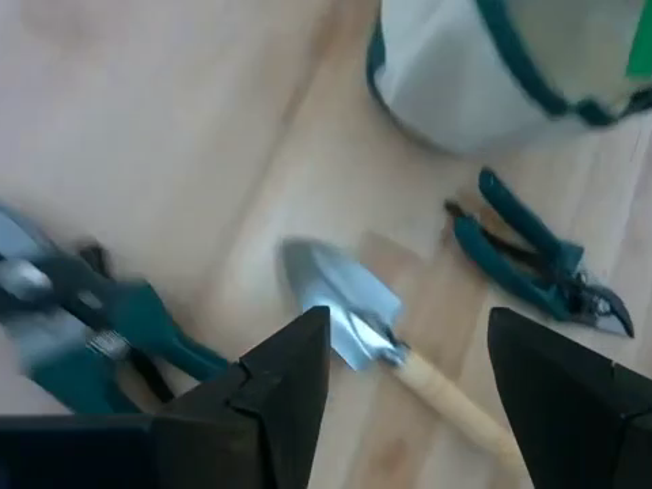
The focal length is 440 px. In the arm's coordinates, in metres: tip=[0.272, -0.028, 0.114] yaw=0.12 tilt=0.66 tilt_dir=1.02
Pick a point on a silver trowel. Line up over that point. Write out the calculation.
Silver trowel: at (330, 280)
Where the gripper would land: (293, 322)
Offset right in the picture ≈ 0.017 m
Offset up in the picture ≈ 0.020 m
Picture right, in the arm's axes = (cos(yaw), sin(yaw)) = (cos(0.12), sin(0.12)) = (0.993, 0.120)
Picture up, in the arm's axes = (-sin(yaw), cos(yaw)) = (-0.120, 0.993)
Move = offset right × picture right + offset up × picture up = 0.017 × (0.993, 0.120) + 0.020 × (-0.120, 0.993) = (0.014, 0.022) m
New position = tip + move = (0.272, -0.028) + (0.014, 0.022) = (0.286, -0.006) m
Length of the move = √(0.014² + 0.022²) = 0.026 m
Lined up before the move (within 0.02 m)? 0.026 ≥ 0.02, so no
